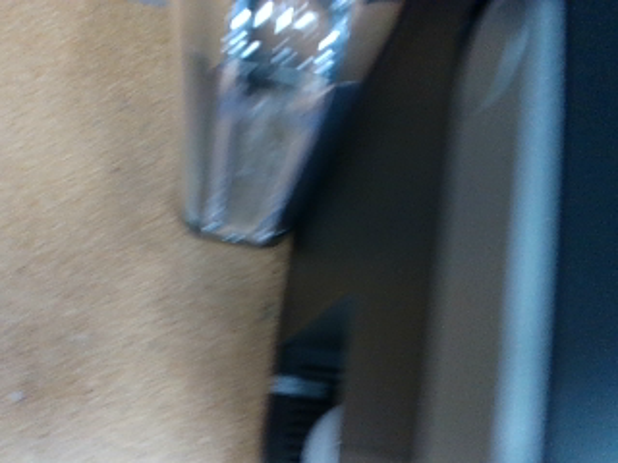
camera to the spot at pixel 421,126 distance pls The spot at pixel 421,126 lies at roughly 17 centimeters from the camera.
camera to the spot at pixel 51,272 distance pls The spot at pixel 51,272 lies at roughly 38 centimeters from the camera.
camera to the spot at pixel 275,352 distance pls The spot at pixel 275,352 lies at roughly 38 centimeters from the camera.
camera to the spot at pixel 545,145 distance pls The spot at pixel 545,145 lies at roughly 11 centimeters from the camera.
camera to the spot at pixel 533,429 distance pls The spot at pixel 533,429 lies at roughly 9 centimeters from the camera.
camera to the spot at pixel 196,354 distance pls The spot at pixel 196,354 lies at roughly 38 centimeters from the camera.
